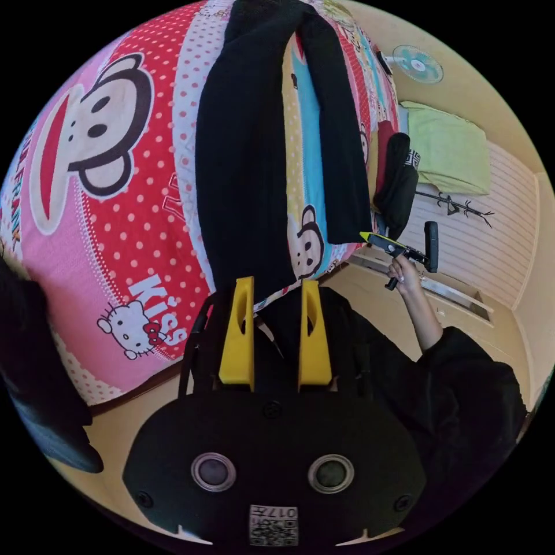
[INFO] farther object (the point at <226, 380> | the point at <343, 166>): The point at <343, 166>
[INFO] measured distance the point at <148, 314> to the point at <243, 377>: 162 millimetres
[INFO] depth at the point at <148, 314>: 149 millimetres
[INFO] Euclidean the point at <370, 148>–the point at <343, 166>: 322 millimetres
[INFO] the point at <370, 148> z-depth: 388 millimetres
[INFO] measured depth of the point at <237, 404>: 47 millimetres
